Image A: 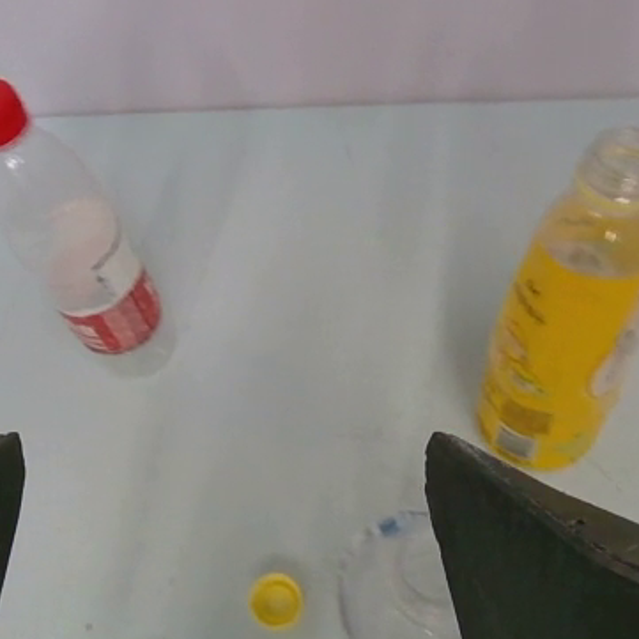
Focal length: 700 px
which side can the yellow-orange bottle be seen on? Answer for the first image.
Right
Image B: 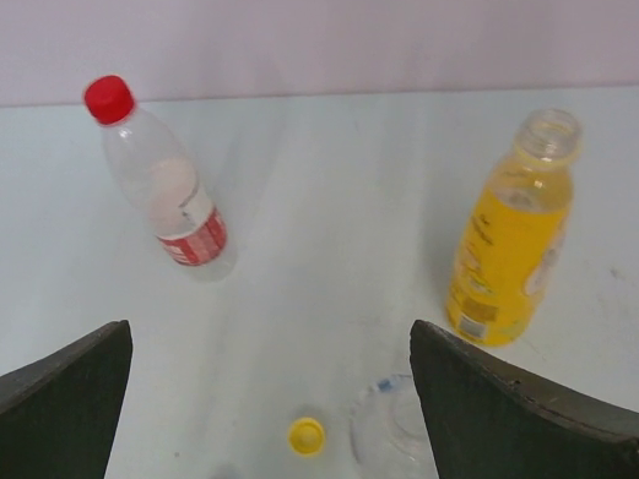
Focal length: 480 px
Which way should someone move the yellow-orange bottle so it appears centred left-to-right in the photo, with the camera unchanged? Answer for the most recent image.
Left
